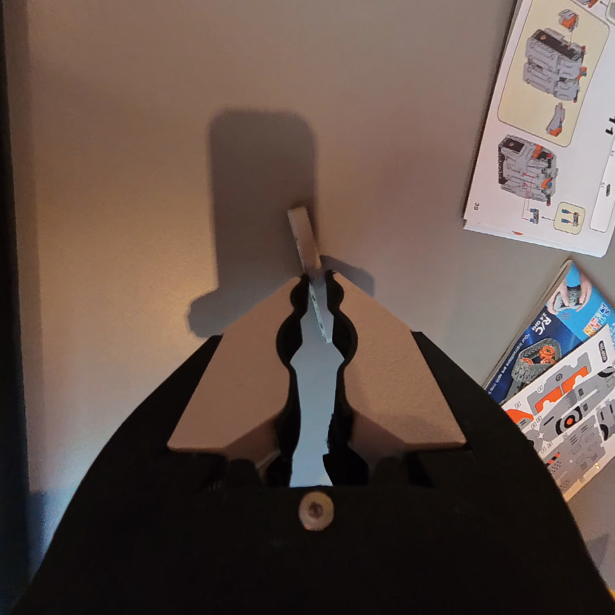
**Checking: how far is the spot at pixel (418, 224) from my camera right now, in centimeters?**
16.5 cm.

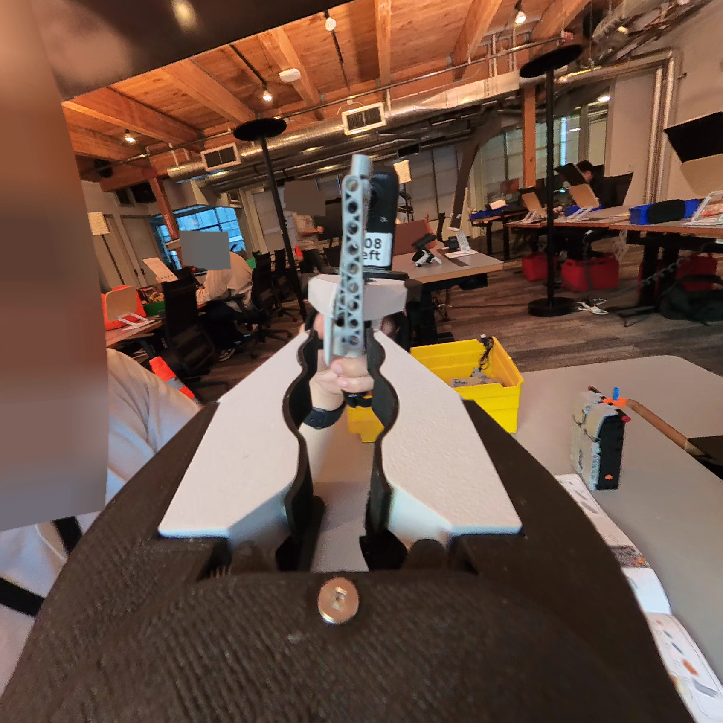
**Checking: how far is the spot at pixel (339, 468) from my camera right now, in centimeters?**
58.3 cm.

